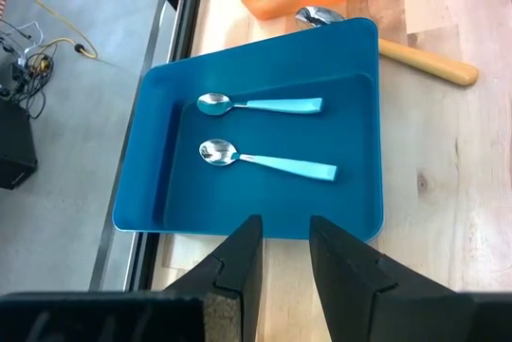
- Which way is the blue bin at pixel (x=143, y=189) from the fingertips, left or right, and how far?
(A) 13.8 centimetres left
(B) 13.8 centimetres right
- (A) 13.8 centimetres left
- 9.4 centimetres forward along the gripper axis — would that still leave it short of the blue bin at pixel (x=143, y=189)?
(A) No
(B) Yes
- (B) Yes
